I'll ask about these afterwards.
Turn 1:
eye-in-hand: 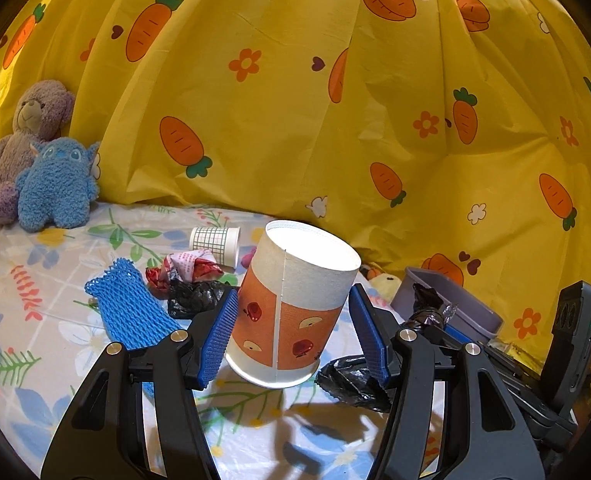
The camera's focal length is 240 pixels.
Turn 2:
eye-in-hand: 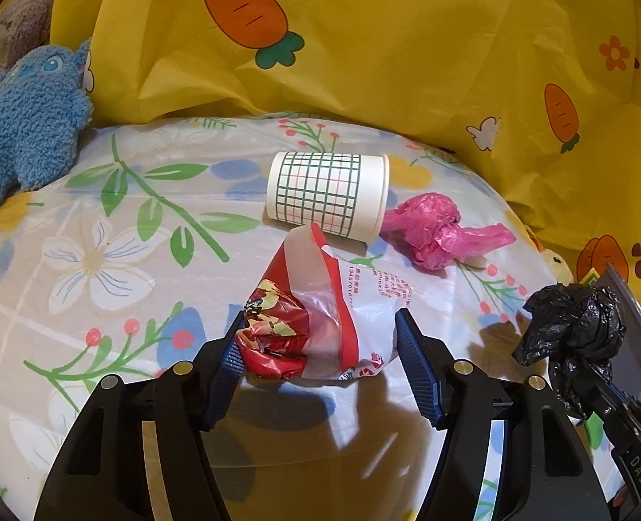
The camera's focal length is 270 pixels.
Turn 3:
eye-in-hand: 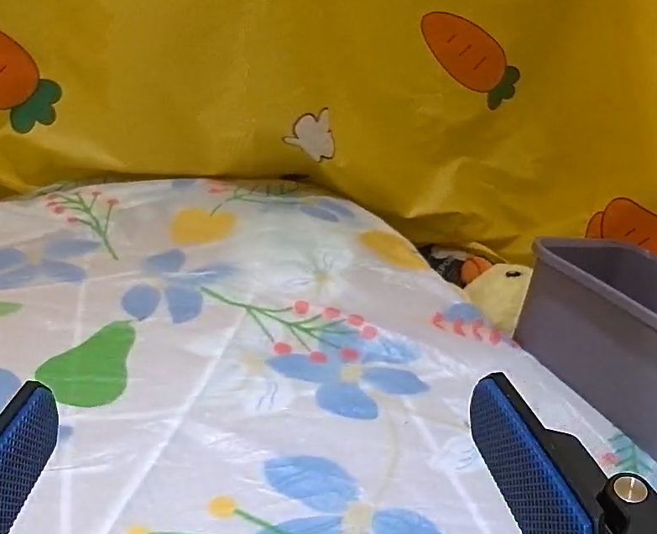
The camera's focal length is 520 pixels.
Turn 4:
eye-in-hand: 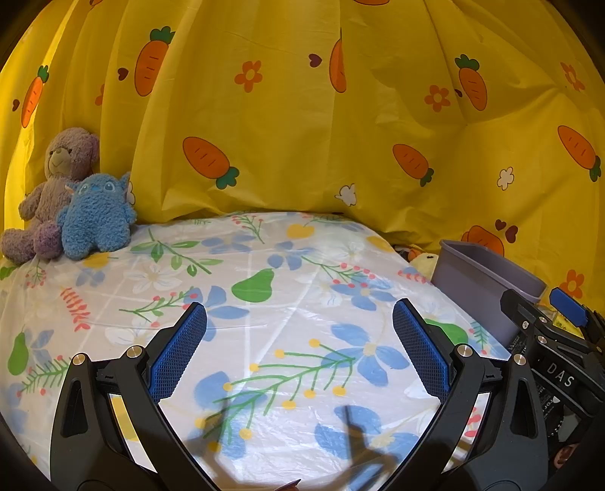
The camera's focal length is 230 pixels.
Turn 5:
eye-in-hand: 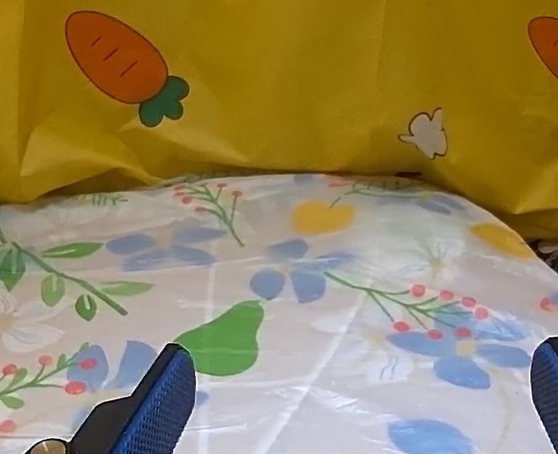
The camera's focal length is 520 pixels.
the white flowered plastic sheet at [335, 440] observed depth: 259 millimeters
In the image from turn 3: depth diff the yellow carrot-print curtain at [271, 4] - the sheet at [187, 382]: 107 millimeters
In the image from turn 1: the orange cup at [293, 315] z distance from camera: 102 millimeters
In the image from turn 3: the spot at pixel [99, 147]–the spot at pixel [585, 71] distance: 626 millimeters
